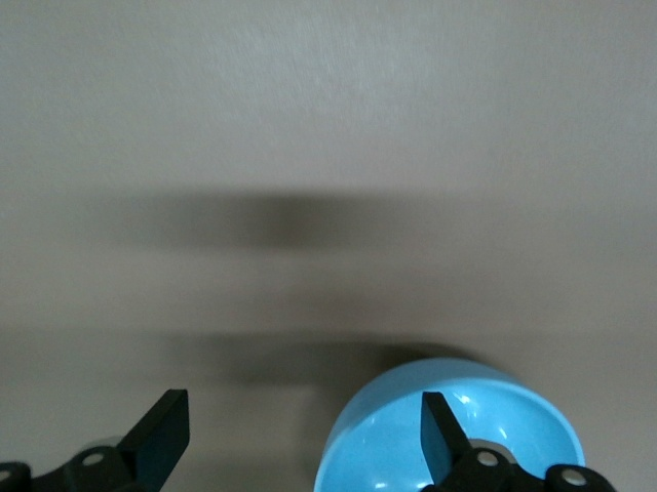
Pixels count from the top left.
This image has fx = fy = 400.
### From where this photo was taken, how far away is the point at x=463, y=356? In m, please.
0.232 meters

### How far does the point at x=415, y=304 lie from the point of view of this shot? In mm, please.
222 millimeters

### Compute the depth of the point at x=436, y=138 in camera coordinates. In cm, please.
19.9 centimeters

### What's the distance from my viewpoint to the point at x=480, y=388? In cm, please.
21.6 centimeters

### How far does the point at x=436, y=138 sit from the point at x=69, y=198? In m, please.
0.187 meters

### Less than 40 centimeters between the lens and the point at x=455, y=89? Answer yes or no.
yes

